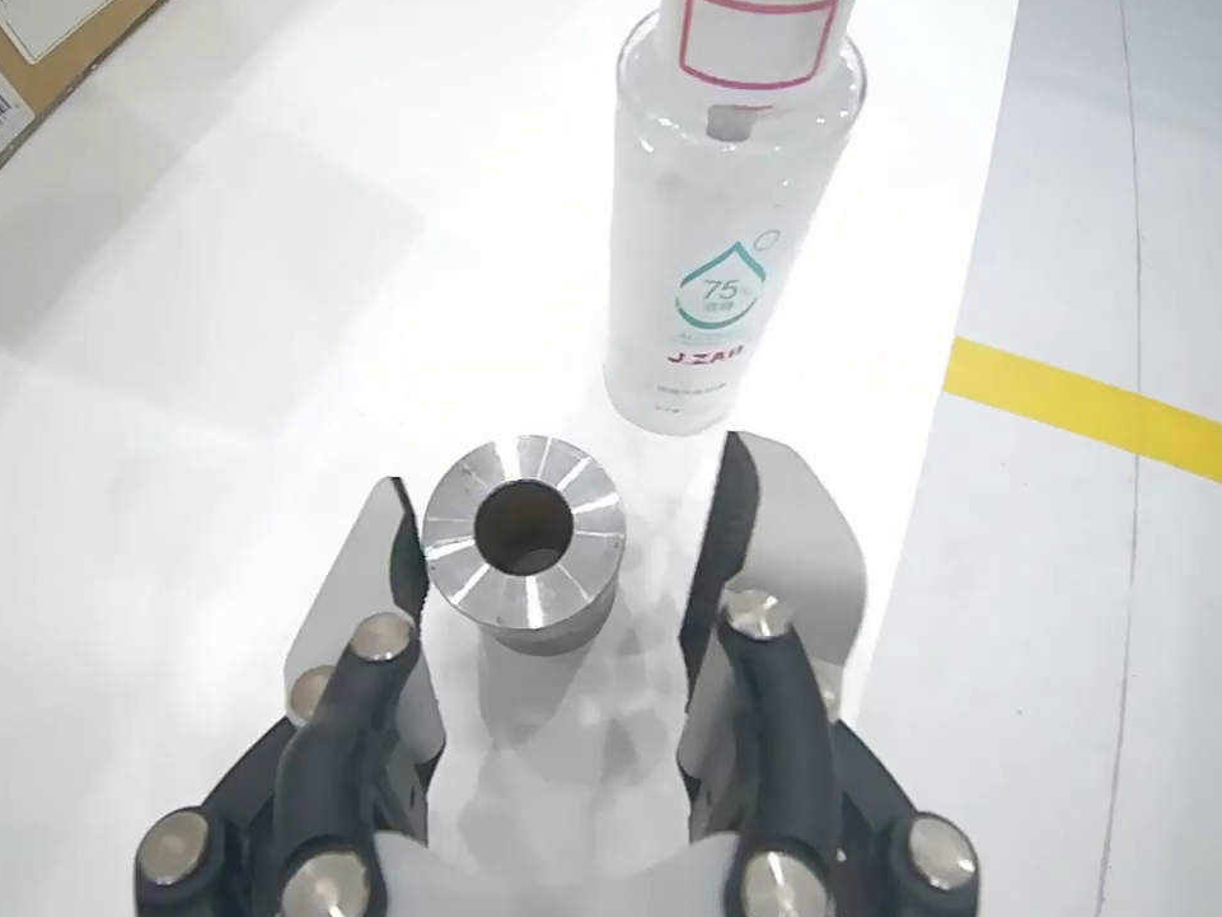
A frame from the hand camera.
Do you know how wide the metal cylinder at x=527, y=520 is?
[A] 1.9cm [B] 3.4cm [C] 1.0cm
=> [B]
